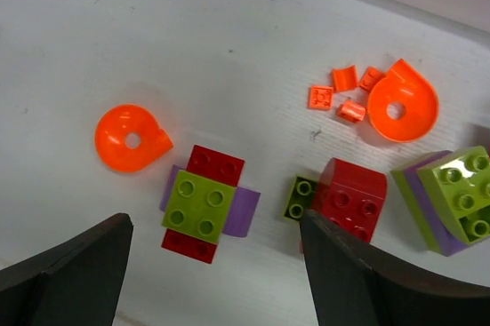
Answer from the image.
Q1. Would denying that the tilted lime green brick located at (461, 198) is to the left of the red brick located at (350, 194) be a mistake?
A1. no

Q2. To move the red brick located at (350, 194) farther from the middle of the picture, which way would it have to go, left or right?
A2. right

Q3. A puck slides from the tilted lime green brick located at (461, 198) horizontally toward the left border of the image. Will it go over the image's central vertical line?
A3. yes

